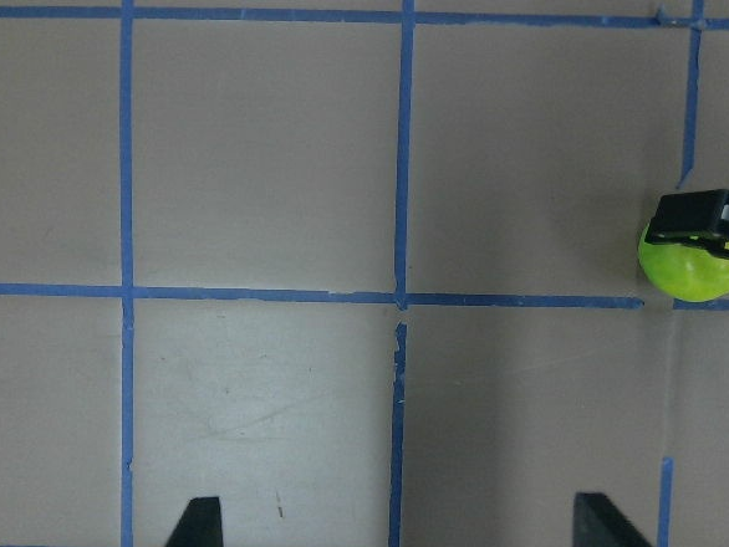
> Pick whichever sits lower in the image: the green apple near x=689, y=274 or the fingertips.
The fingertips are lower in the image.
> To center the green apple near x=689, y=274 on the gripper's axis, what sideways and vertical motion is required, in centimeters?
It's 24.7 centimeters to the right and 4.6 centimeters up in the gripper's frame.
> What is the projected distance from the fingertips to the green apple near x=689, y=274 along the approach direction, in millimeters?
The green apple near x=689, y=274: 291 millimeters.
